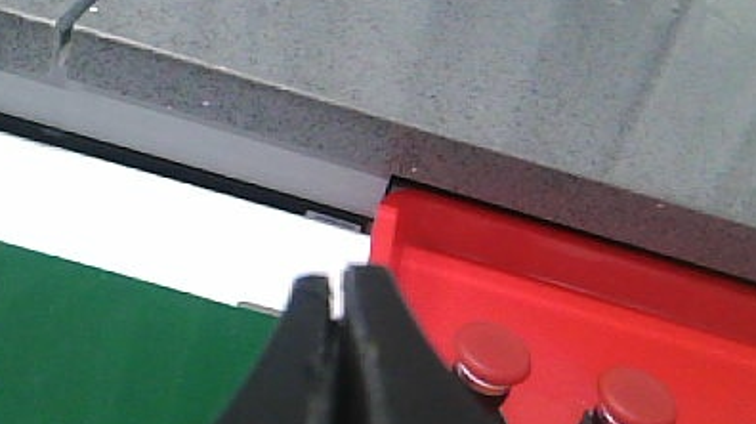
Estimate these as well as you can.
1. How far forward is the red button at pixel x=495, y=356, measured from the fingertips along where the gripper points? Measure in inches.
11.1
2. what sideways move puts the gripper in line with the red button at pixel x=495, y=356? Measure in inches.
right by 2.8
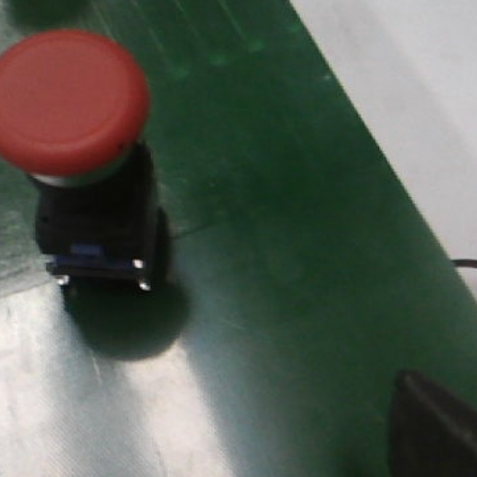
3. How far forward is the red button, measured from the fingertips along where the gripper points? Measure in inches.
1.4
4. what sideways move puts the gripper in line with the red button? Measure in inches.
left by 1.1
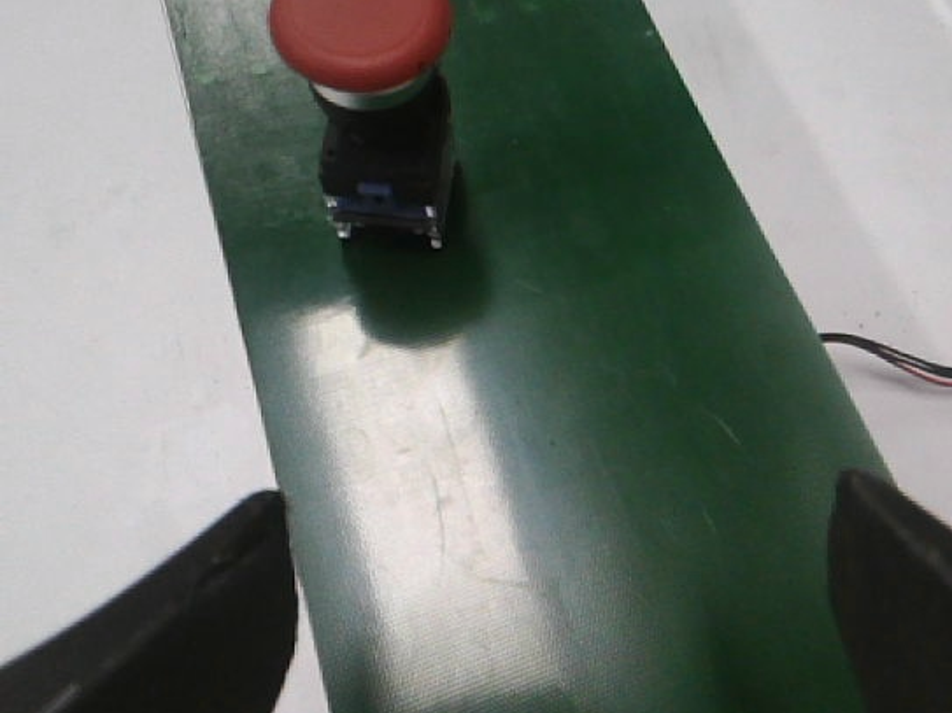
5. How far forward is the red button, measured from the fingertips along where the gripper points? Measure in inches.
3.6
6. what sideways move puts the gripper in line with the red button? Measure in inches.
left by 1.7
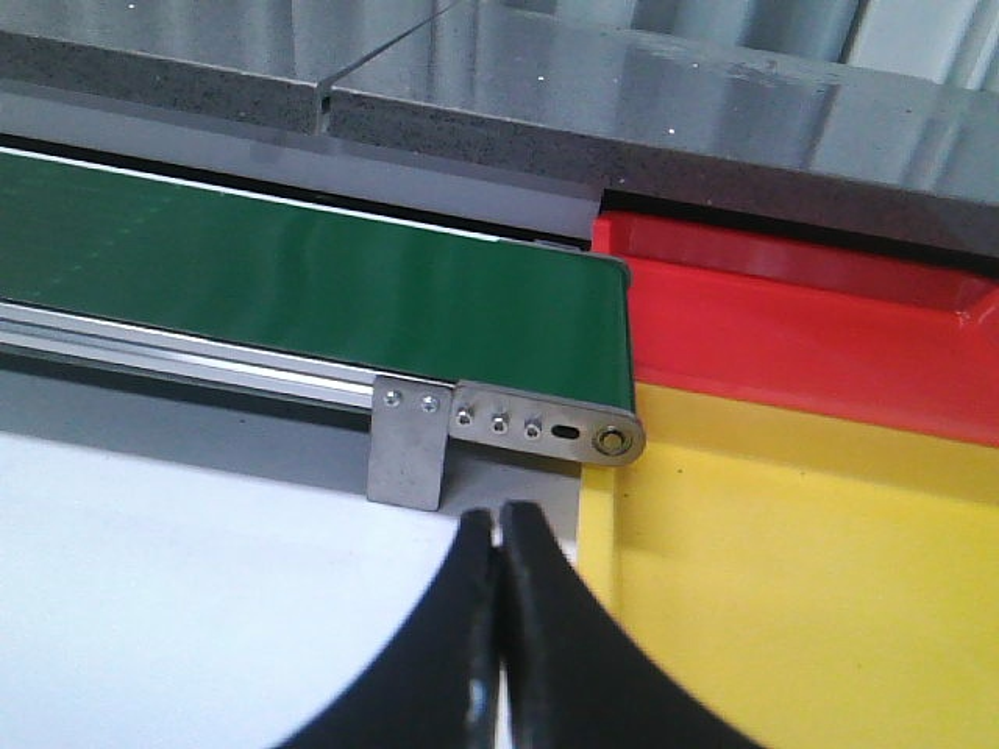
7. How far forward is the yellow tray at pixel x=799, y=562, measured from the fingertips along where the gripper points? Measure in inches.
7.9
8. what sideways move puts the gripper in line with the yellow tray? Measure in inches.
right by 5.3
